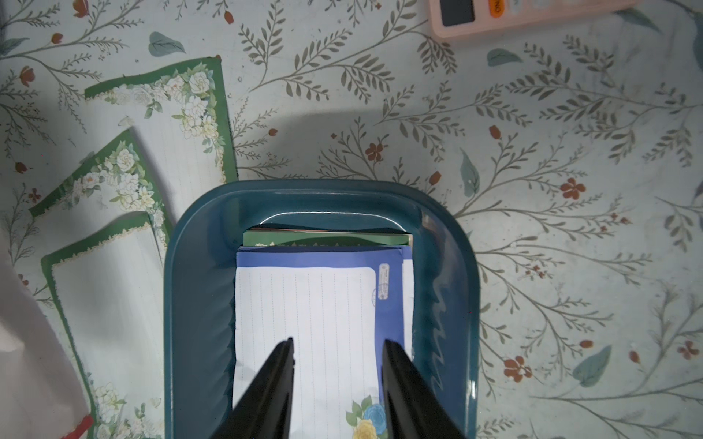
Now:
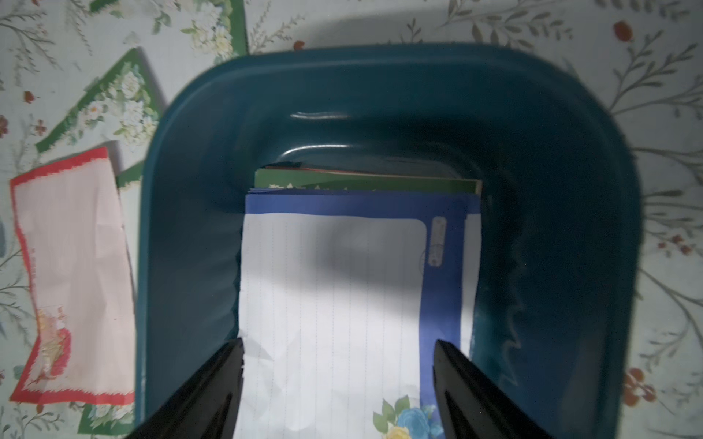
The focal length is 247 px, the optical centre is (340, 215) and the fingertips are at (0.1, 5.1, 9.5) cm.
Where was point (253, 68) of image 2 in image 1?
[242, 190]
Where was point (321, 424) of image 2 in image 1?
[307, 427]
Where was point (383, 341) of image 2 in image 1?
[350, 357]
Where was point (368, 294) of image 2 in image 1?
[336, 323]
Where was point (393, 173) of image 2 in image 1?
[349, 230]
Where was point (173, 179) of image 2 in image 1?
[186, 260]
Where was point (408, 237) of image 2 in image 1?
[362, 279]
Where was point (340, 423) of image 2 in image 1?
[321, 423]
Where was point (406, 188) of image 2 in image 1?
[359, 243]
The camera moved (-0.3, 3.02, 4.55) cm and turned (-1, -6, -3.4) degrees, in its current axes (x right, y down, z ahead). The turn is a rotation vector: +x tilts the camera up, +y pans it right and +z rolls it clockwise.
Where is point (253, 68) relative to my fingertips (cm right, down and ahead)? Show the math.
Same point in image 1: (242, 190)
Lens distortion: small
With the camera's turn undone = (242, 190) rotated by (1, 6, 3.4) degrees = (272, 182)
Shift in y = 182 - 68 = 114 px
Pixels from centre = 182 - 215 = -33 px
Depth = (focal length × move down - pixels from centre × move ahead) / shift = (247 × 3.02 - (-33) × 4.55) / 114 = (745.94 - (-150.15)) / 114 = 896.09 / 114 = 7.9 cm
Right of the camera ≈ -2.8 cm
Down from the camera ≈ -4.4 cm
From the fingertips = (right, down, depth) - fingertips = (-2.8, -4.4, 7.9) - (0.1, 5.1, 9.5) = (-2.9, -9.5, -1.6) cm
Would the fingertips close on that exact spot? no
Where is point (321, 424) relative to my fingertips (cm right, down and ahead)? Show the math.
Same point in image 1: (307, 427)
Lens distortion: small
With the camera's turn undone = (307, 427) rotated by (1, 6, 3.4) degrees = (321, 416)
Shift in y = 416 - 424 = -8 px, too small to triangulate
Estimated depth ≈ 13.5 cm
Right of the camera ≈ -1.1 cm
Down from the camera ≈ 10.7 cm
From the fingertips = (right, down, depth) - fingertips = (-1.1, 10.7, 13.5) - (0.1, 5.1, 9.5) = (-1.2, 5.6, 4.0) cm
Would the fingertips close on that exact spot? no
